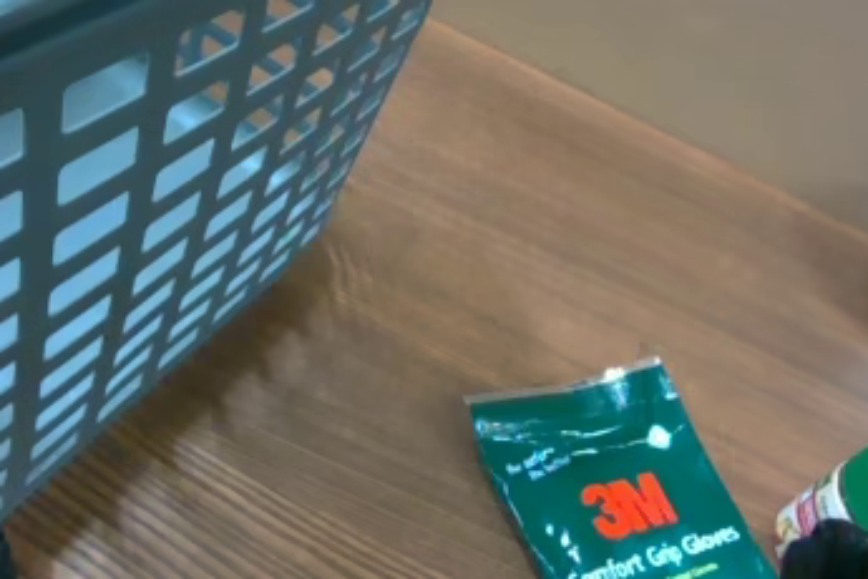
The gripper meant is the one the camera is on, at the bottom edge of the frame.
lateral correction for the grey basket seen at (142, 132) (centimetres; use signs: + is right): -6.7
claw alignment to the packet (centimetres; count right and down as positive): [+12.2, +23.8]
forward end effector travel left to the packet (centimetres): 22.9
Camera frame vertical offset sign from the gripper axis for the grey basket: up
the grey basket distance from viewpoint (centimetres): 20.5
